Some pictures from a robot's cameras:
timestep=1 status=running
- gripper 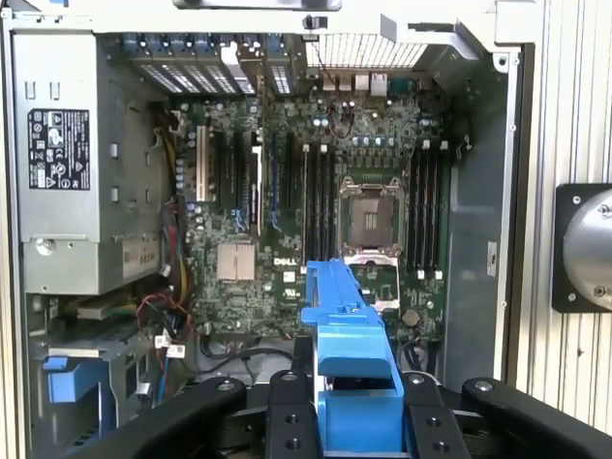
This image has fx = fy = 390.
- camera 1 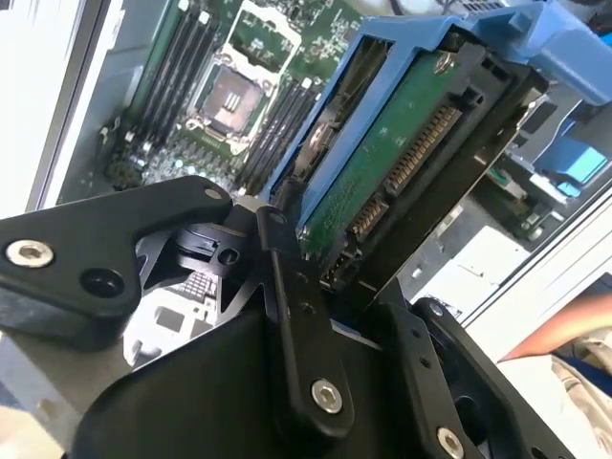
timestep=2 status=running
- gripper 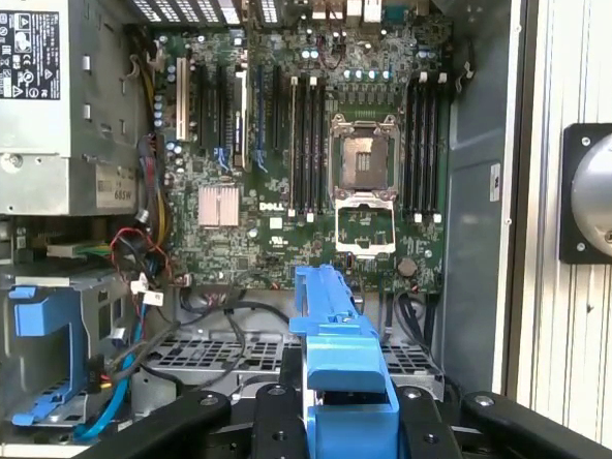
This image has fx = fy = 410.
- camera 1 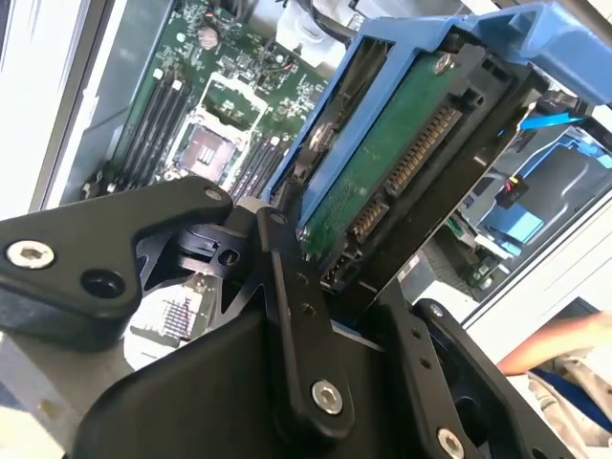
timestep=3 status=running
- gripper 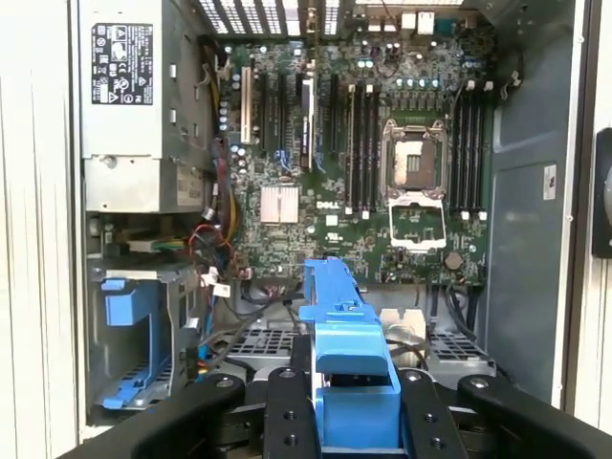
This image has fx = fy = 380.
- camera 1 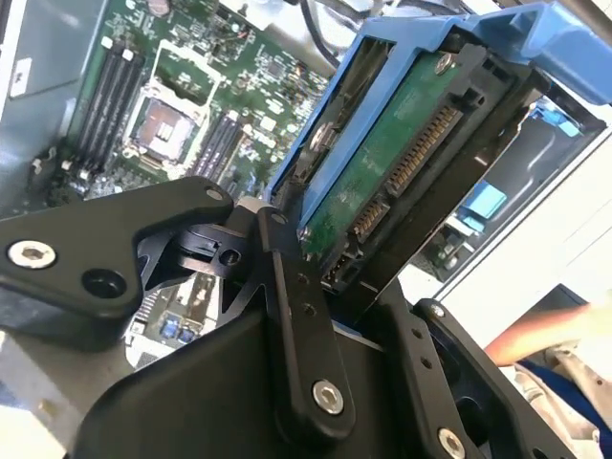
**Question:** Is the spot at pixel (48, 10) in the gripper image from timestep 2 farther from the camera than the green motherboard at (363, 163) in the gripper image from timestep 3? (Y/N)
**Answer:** N

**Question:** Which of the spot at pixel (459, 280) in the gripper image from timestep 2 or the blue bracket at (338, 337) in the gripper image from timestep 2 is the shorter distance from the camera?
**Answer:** The blue bracket at (338, 337) in the gripper image from timestep 2

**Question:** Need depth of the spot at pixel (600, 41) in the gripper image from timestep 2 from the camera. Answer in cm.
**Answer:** Approximately 46.8 cm

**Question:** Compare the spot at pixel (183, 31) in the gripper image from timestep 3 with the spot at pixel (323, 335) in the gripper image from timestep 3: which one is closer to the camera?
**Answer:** The spot at pixel (323, 335) in the gripper image from timestep 3

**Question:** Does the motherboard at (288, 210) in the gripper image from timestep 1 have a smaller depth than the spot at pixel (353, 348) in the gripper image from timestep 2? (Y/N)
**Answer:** N

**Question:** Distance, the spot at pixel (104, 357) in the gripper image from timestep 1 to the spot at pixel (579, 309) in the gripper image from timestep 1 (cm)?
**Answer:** Approximately 54.0 cm

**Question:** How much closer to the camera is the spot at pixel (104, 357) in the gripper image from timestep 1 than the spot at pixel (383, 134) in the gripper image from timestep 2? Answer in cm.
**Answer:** 11.7 cm

